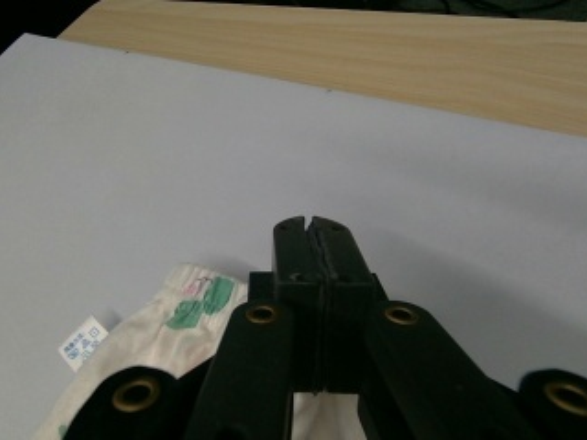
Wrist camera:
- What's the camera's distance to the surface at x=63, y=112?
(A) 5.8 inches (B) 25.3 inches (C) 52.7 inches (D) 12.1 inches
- (D) 12.1 inches
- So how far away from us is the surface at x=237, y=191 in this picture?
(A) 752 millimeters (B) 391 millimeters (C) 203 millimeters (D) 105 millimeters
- (C) 203 millimeters
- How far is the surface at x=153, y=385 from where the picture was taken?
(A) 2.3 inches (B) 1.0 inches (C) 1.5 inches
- (A) 2.3 inches
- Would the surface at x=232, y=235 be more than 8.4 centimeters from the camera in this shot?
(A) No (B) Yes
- (B) Yes
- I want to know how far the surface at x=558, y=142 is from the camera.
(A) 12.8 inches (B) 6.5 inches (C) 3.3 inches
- (B) 6.5 inches
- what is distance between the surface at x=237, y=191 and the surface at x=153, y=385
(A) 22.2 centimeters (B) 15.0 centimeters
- (B) 15.0 centimeters
